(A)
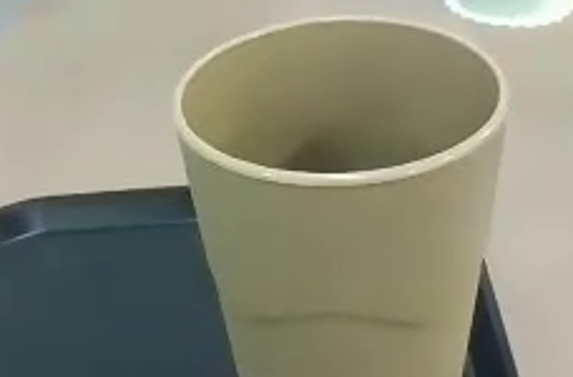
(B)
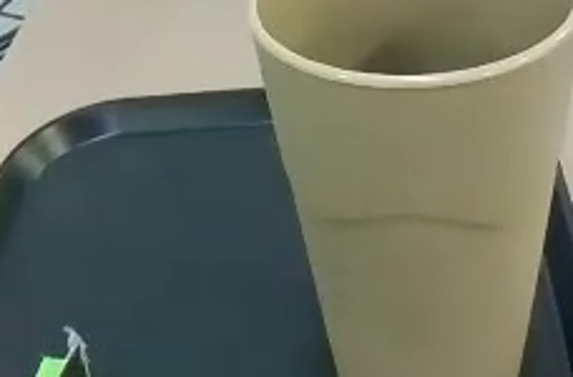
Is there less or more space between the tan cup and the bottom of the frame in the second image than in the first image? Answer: More.
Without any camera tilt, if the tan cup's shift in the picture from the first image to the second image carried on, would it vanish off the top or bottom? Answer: Top.
